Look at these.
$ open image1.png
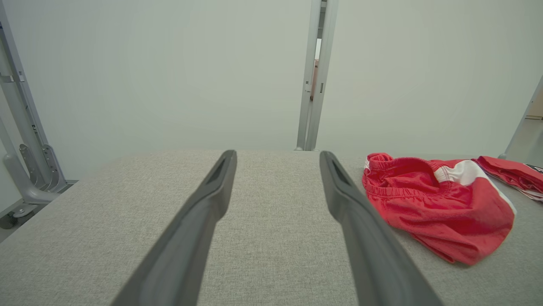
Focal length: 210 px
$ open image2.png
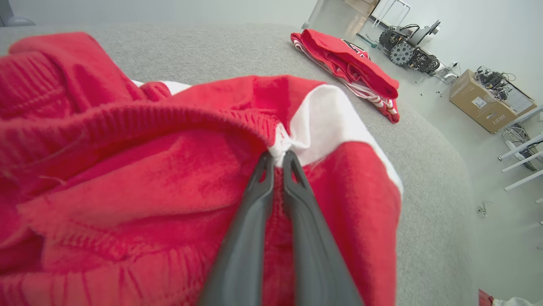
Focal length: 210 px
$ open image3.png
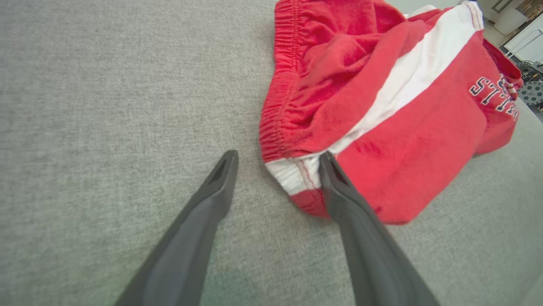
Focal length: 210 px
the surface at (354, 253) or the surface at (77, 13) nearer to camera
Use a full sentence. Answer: Out of the surface at (354, 253) and the surface at (77, 13), closest to the camera is the surface at (354, 253).
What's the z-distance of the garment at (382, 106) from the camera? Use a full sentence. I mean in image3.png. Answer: In camera coordinates, the garment at (382, 106) has a depth of 126 millimetres.
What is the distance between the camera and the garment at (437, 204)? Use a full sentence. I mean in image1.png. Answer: The camera sees the garment at (437, 204) at a depth of 267 millimetres.
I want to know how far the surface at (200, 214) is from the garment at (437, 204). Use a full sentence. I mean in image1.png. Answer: The direct distance between the surface at (200, 214) and the garment at (437, 204) works out to 318 millimetres.
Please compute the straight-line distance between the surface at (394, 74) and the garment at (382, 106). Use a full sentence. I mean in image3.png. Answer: Going straight from the surface at (394, 74) to the garment at (382, 106) covers 26 millimetres.
